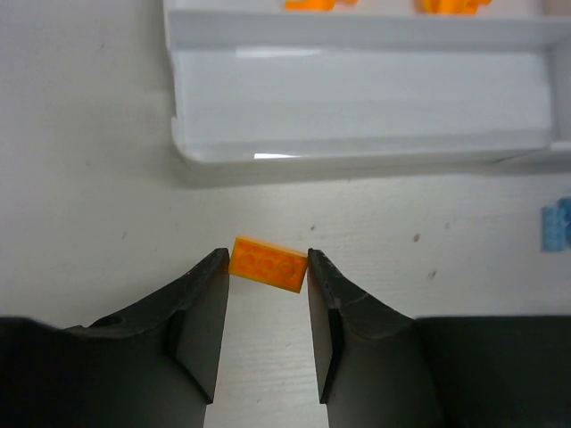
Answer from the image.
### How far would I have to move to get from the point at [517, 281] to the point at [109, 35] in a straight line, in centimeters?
~30.6 centimeters

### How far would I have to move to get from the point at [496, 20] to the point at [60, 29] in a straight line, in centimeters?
~25.5 centimeters

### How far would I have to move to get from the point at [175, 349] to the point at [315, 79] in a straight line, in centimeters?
~19.0 centimeters

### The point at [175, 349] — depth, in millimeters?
~71 millimeters

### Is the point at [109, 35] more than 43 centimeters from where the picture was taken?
nope

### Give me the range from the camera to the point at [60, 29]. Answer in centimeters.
~19.4 centimeters

